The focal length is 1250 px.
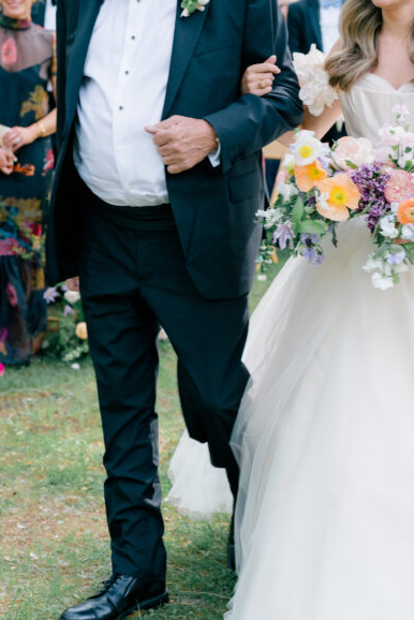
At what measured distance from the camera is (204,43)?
12.7ft

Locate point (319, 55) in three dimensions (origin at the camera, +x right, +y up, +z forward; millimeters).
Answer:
(386, 878, 4288)

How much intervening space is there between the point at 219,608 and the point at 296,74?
1.83m

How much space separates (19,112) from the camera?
25.1 feet

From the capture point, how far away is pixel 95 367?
424 cm

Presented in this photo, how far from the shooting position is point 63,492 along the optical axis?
5.53m

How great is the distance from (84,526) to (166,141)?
79.5 inches

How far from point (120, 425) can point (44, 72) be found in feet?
13.1

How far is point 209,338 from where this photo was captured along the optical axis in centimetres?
407

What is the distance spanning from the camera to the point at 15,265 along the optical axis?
7.81 meters

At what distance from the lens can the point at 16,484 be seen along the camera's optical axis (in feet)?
18.6

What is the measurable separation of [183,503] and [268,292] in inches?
33.3

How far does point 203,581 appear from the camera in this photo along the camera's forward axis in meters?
4.50

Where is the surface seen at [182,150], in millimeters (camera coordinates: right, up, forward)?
(-72, 475, 3720)

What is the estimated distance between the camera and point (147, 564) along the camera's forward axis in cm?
421

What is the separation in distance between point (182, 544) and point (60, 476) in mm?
1032

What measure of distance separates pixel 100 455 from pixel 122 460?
1.81 m

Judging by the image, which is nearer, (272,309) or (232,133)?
(232,133)

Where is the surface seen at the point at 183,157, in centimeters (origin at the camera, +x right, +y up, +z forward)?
(-7, 46, 374)
